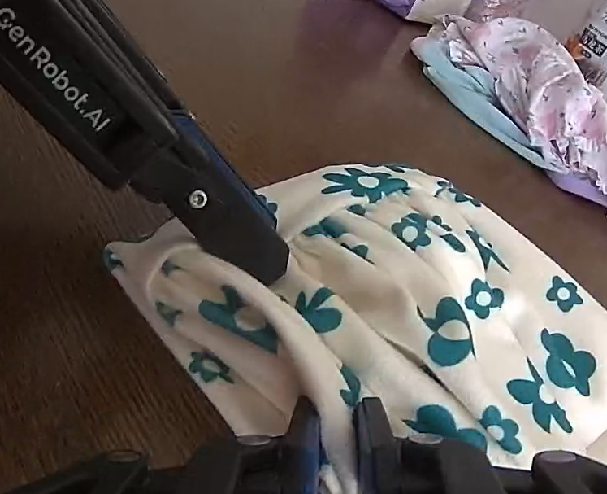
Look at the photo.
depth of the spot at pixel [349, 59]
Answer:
437 mm
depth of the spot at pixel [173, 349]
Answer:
178 mm
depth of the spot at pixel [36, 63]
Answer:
106 mm
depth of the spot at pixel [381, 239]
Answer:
198 mm
